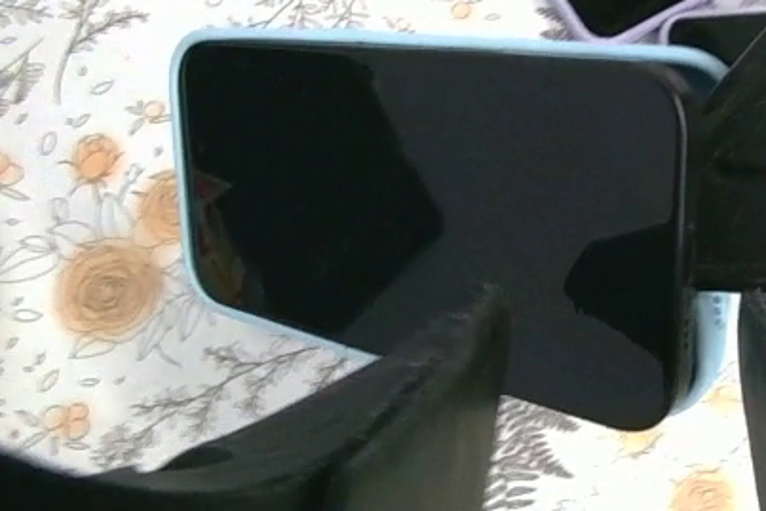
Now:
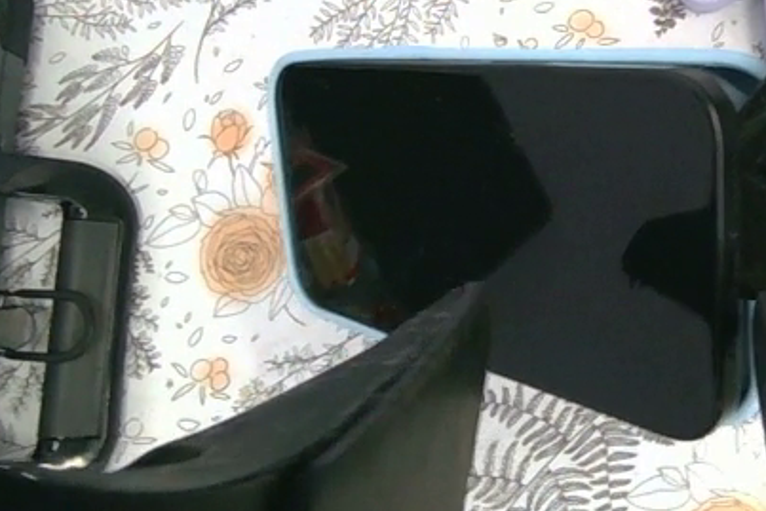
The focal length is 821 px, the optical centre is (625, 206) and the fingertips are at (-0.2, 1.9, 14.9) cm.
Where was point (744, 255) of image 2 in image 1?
[699, 247]
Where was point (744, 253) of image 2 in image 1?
[699, 245]
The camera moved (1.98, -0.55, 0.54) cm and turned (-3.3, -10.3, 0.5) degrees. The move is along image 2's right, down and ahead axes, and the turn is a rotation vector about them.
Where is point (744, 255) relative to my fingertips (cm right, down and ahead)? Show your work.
In image 1: (699, 247)
Lens distortion: small
Corrected for the turn = (699, 247) rotated by (3.3, 10.3, -0.5) degrees = (852, 199)
Disparity in x = 852 - 744 = 108 px
Pixels from centre = 852 - 625 = 227 px
Depth = (focal length · move right - pixels from centre · move ahead) / disparity = (821 · 1.98 - 227 · 0.54) / 108 = (1625.58 - 122.58) / 108 = 1503 / 108 = 13.9 cm
Right of the camera = (x - centre x) · depth / focal length = (744 - 625) · 13.9 / 821 = 2.0 cm
Down from the camera = (y - centre y) · depth / focal length = (255 - 206) · 13.9 / 821 = 0.8 cm
Offset = (right, down, depth) - fingertips = (2.0, 0.8, 13.9) - (-0.2, 1.9, 14.9) = (2.2, -1.1, -1.0) cm
Is that point where the fingertips would close? maybe
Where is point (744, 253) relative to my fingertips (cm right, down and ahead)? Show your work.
In image 1: (699, 245)
Lens distortion: small
Corrected for the turn = (699, 245) rotated by (3.3, 10.3, -0.5) degrees = (852, 197)
Disparity in x = 852 - 744 = 108 px
Pixels from centre = 852 - 625 = 227 px
Depth = (focal length · move right - pixels from centre · move ahead) / disparity = (821 · 1.98 - 227 · 0.54) / 108 = (1625.58 - 122.58) / 108 = 1503 / 108 = 13.9 cm
Right of the camera = (x - centre x) · depth / focal length = (744 - 625) · 13.9 / 821 = 2.0 cm
Down from the camera = (y - centre y) · depth / focal length = (253 - 206) · 13.9 / 821 = 0.8 cm
Offset = (right, down, depth) - fingertips = (2.0, 0.8, 13.9) - (-0.2, 1.9, 14.9) = (2.2, -1.1, -1.0) cm
Is that point where the fingertips would close? maybe
